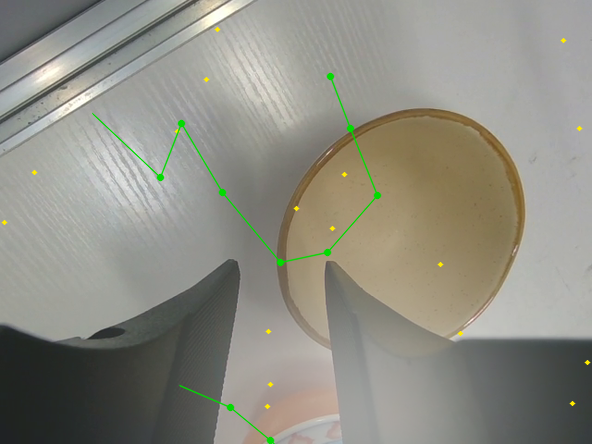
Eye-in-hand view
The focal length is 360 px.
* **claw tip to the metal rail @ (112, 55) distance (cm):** 14.1
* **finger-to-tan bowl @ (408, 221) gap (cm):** 9.5
